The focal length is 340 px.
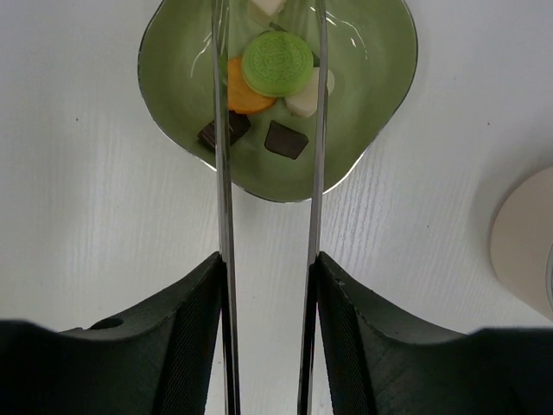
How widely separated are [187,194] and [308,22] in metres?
0.14

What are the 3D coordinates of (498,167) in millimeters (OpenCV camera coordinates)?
(164, -32, 246)

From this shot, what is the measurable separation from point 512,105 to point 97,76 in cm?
28.8

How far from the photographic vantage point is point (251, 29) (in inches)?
8.55

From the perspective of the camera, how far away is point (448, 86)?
0.23 meters

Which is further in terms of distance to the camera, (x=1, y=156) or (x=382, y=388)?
(x=1, y=156)

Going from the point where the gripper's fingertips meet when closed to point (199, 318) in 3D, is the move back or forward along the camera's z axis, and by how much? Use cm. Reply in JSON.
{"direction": "back", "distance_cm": 5.1}

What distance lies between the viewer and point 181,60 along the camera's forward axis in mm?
211

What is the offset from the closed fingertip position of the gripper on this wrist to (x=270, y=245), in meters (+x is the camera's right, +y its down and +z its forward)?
(-0.001, 0.006, 0.103)

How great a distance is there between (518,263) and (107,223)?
286mm

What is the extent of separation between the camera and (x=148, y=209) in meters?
0.24

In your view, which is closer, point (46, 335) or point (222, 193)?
point (46, 335)

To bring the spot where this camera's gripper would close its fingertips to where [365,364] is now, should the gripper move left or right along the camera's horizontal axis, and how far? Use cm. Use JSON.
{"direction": "right", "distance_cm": 2.2}

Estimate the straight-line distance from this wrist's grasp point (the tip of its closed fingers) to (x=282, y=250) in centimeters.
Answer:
10.5

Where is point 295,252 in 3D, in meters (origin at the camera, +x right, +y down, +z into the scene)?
(0.015, 0.031, 0.254)

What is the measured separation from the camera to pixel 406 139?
0.24 meters

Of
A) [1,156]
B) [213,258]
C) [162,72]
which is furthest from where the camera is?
[1,156]

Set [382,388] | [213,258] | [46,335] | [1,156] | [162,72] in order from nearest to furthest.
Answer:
1. [46,335]
2. [382,388]
3. [213,258]
4. [162,72]
5. [1,156]

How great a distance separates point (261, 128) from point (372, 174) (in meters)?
0.09

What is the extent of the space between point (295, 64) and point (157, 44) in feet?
0.27

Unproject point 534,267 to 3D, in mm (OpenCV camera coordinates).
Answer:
(161, 36, 208)

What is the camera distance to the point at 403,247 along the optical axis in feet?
0.84

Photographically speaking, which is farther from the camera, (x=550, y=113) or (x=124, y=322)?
(x=550, y=113)

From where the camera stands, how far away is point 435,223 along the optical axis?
25.3cm

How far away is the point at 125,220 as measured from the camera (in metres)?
0.24

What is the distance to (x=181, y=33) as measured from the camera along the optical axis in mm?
203

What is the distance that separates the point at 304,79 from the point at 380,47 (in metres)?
0.05
